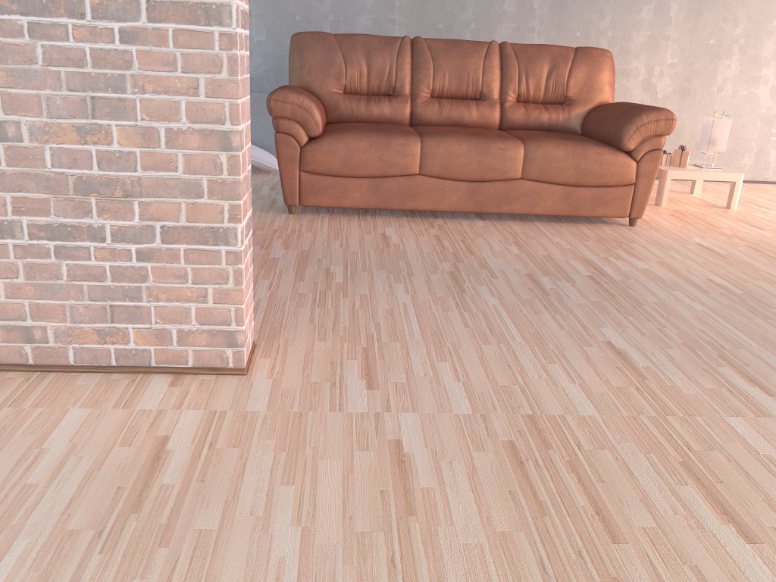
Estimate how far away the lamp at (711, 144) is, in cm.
451.4
